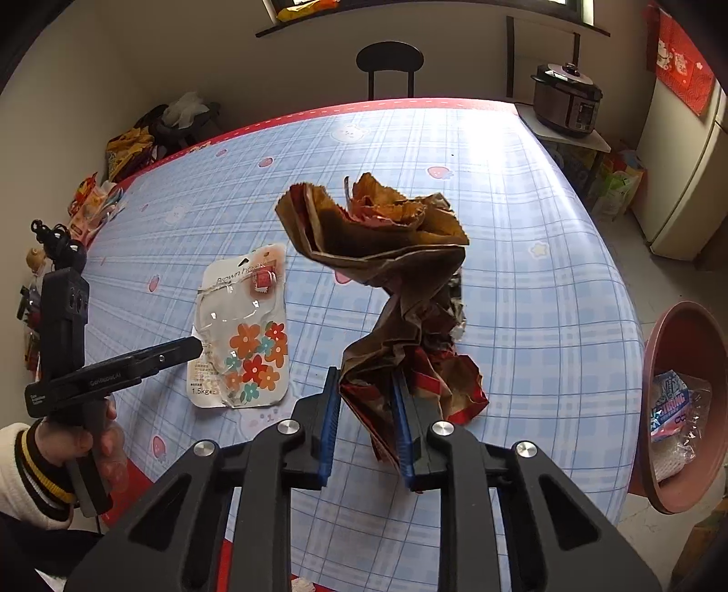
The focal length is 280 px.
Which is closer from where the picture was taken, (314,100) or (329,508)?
(329,508)

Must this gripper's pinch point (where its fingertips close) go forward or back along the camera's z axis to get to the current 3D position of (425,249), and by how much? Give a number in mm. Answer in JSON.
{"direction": "back", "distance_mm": 43}

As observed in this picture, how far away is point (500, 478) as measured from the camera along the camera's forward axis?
2.40 inches

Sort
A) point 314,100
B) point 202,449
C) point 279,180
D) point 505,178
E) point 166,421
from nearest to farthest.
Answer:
point 202,449 → point 166,421 → point 505,178 → point 279,180 → point 314,100

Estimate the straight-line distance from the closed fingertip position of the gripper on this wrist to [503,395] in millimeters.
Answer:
108

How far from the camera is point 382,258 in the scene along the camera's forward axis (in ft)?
0.279

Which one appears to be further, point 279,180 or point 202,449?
point 279,180

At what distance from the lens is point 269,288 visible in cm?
25.5

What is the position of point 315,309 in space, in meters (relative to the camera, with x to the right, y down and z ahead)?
(-0.041, 0.006, 0.241)

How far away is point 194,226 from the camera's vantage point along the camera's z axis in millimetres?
356

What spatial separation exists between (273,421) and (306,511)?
0.255 feet

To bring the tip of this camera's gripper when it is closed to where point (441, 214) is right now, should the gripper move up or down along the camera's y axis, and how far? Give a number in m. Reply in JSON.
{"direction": "up", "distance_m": 0.068}

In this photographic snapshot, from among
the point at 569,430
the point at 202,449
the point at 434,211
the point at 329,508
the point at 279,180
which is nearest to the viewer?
the point at 202,449

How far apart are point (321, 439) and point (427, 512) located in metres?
0.136

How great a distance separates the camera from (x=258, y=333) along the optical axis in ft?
0.777

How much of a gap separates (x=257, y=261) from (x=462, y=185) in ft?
0.758

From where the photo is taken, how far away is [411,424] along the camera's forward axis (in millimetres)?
80

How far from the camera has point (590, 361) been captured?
141 millimetres

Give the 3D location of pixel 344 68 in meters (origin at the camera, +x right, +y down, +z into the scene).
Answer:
(-0.080, -1.022, 0.901)

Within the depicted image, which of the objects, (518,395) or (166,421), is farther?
(166,421)

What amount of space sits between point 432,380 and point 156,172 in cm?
85.2

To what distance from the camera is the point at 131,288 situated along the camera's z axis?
0.339 m

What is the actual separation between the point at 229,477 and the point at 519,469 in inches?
3.14

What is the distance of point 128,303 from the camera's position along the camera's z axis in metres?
0.325

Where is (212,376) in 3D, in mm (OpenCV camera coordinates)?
(-139, 68, 227)

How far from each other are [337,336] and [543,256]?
18.8 cm

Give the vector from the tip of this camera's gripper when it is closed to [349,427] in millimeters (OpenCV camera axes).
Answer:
(-11, 54, 59)
